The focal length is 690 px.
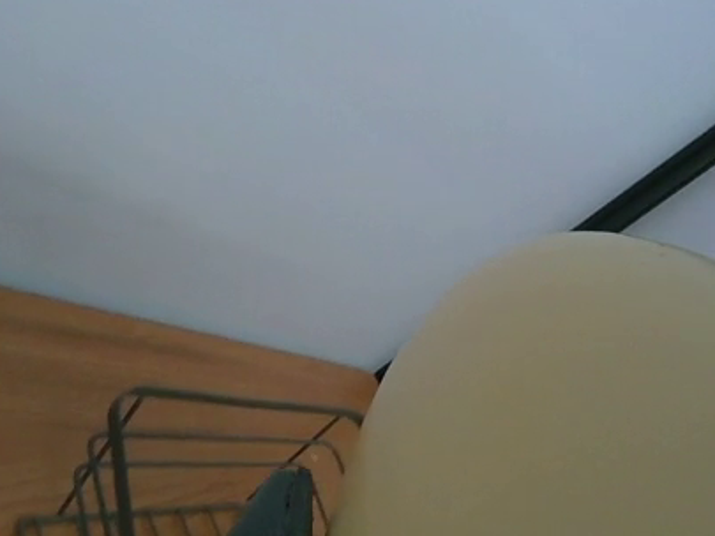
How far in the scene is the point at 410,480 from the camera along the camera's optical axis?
77 mm

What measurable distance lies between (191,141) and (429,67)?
0.189 metres

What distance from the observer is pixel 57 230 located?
19.92 inches

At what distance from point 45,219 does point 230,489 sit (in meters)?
0.265

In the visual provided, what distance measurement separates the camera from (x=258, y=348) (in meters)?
0.749

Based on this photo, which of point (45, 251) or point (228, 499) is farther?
point (228, 499)

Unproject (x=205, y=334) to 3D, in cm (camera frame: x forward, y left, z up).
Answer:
(69.1, 15.3, -6.6)

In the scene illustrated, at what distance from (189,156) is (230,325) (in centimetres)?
24.7

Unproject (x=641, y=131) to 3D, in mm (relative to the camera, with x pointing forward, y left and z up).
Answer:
(723, -295, 142)

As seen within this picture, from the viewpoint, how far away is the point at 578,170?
73.6cm

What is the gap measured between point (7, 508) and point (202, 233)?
0.253 meters

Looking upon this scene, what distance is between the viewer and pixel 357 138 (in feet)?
1.833

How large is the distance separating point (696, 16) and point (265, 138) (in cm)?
39.5

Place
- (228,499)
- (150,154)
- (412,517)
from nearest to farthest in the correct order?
(412,517), (150,154), (228,499)

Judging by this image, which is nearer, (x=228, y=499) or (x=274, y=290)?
(x=228, y=499)

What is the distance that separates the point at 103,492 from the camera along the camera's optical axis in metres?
0.472

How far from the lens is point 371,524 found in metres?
0.075

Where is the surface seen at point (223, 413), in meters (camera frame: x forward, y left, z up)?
(0.633, 0.124, -0.134)

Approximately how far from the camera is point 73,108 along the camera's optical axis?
1.411 feet

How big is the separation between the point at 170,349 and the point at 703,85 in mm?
585

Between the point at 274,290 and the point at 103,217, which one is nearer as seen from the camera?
the point at 103,217

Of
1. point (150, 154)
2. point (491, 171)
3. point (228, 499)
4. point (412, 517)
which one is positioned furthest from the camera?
point (491, 171)

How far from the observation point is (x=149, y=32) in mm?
410
